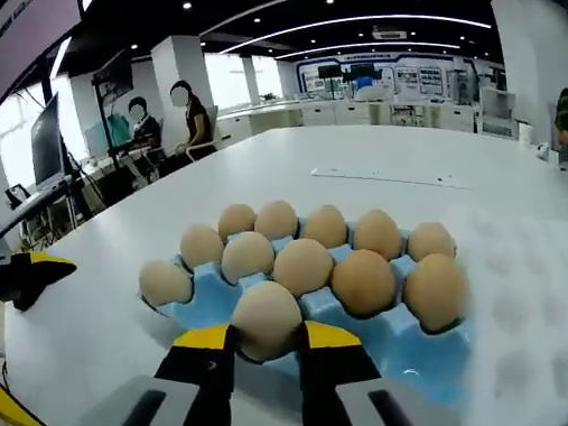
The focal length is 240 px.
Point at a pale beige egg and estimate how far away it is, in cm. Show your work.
Position in the image: (249, 255)
Endpoints: (222, 262), (272, 248)
Size in pixels = sqrt((272 - 222)^2 + (262 - 248)^2) = 52 px
Actual size: about 4.0 cm
Depth = focal length * actual size / size in pixels = 240 * 4.0 / 52 = 18.5 cm
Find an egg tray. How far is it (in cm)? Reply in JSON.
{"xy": [424, 360], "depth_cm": 9.0}
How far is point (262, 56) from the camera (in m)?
5.943
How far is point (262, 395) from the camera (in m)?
0.115
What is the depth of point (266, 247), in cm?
17.2
